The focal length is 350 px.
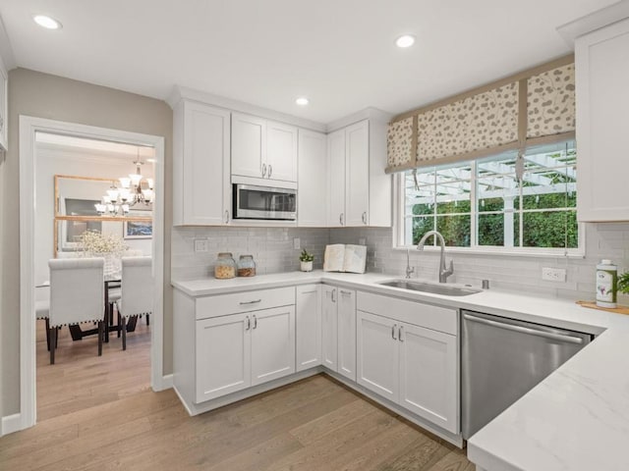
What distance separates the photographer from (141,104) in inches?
108

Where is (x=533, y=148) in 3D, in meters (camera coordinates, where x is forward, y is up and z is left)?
(2.30, 0.58, -1.45)

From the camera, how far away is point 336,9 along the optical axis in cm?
170

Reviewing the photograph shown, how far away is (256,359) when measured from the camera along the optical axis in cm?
269

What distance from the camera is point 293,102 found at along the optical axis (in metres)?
2.92

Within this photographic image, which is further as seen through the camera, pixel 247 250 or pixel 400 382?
pixel 247 250

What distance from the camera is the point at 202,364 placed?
8.02 ft

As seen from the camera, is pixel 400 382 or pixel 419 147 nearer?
pixel 400 382

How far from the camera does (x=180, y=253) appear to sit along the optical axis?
293 centimetres

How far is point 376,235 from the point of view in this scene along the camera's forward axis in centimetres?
348

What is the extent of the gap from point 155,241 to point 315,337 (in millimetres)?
1576

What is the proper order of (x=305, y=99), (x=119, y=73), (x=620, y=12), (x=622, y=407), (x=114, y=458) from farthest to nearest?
(x=305, y=99) > (x=119, y=73) > (x=114, y=458) > (x=620, y=12) > (x=622, y=407)

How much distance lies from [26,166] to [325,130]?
8.06 feet

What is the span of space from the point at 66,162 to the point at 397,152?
4902 mm

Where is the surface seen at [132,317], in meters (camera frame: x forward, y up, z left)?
(4.30, -1.02, 2.27)

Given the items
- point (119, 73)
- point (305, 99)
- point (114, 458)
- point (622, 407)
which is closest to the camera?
point (622, 407)

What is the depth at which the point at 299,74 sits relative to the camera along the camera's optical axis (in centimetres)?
240

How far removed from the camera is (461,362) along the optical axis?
206 centimetres

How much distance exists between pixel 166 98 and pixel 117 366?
254 centimetres

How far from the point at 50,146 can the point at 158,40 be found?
13.5 feet

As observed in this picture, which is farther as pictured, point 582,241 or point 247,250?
point 247,250

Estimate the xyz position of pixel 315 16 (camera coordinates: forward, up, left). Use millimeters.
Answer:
(1757, 1116, -7)

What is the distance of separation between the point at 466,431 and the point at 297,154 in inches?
100
